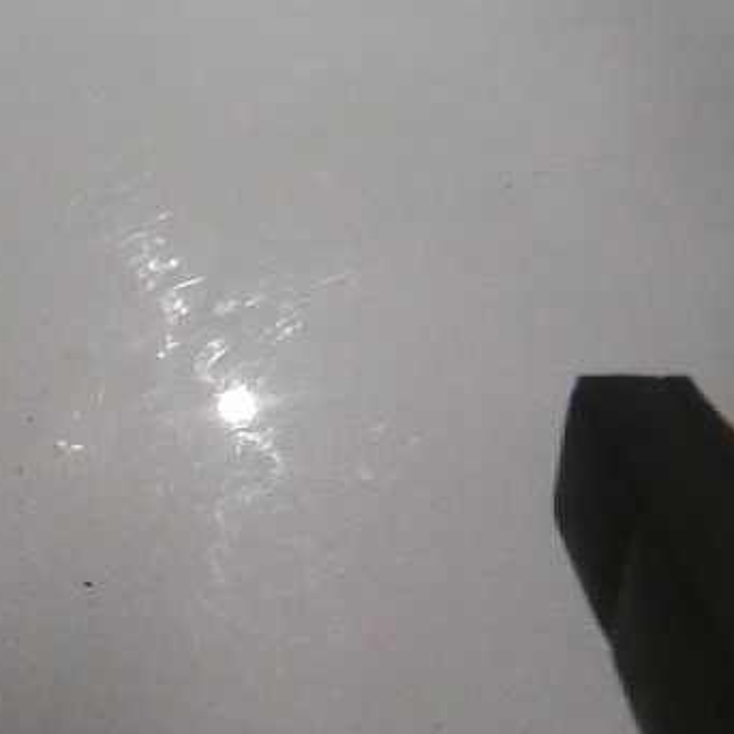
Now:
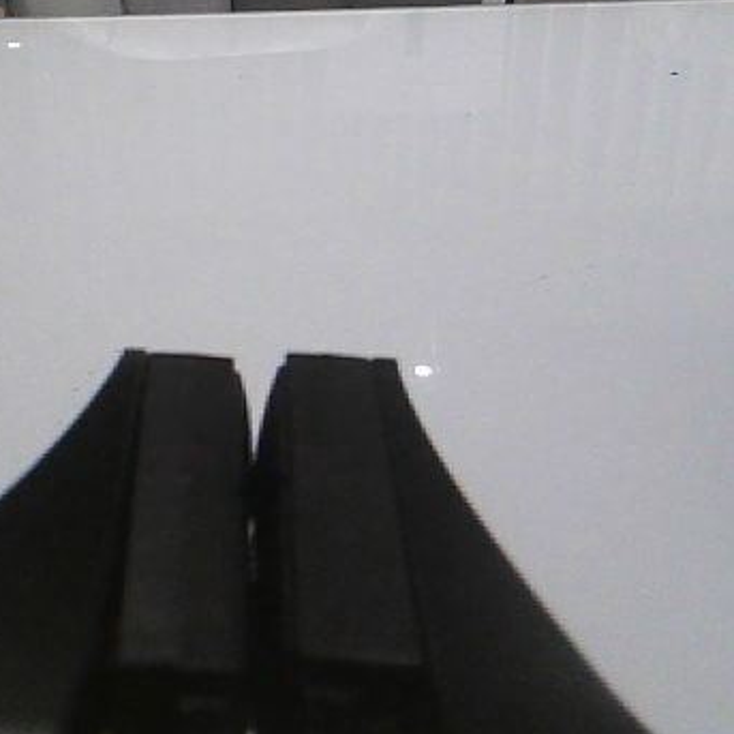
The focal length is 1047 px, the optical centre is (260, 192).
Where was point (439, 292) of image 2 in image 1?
[402, 216]
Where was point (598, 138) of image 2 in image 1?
out of view
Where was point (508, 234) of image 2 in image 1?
[472, 114]
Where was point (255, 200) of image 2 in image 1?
[196, 85]
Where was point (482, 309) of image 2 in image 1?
[447, 238]
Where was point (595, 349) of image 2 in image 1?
[565, 288]
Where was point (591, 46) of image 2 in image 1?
out of view
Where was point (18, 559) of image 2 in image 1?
on the gripper
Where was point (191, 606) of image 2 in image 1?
on the gripper
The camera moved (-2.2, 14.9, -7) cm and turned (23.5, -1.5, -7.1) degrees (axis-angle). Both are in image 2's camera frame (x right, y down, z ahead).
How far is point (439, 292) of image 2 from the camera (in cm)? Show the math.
In image 1: (402, 216)
Lens distortion: small
Without the rotation = (402, 216) rotated by (-23.5, 1.5, 7.1) degrees = (413, 698)
Parallax in y = 698 - 292 = 406 px
Pixels from centre = 698 - 192 = 506 px
Depth = (focal length · move down - pixels from centre · move ahead) / parallax = (1047 · 14.9 - 506 · (-7)) / 406 = (15600.3 - (-3542)) / 406 = 19142.3 / 406 = 47.1 cm
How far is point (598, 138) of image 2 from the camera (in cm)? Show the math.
In image 1: out of view, so can't triangulate
Depth ≈ 62.1 cm
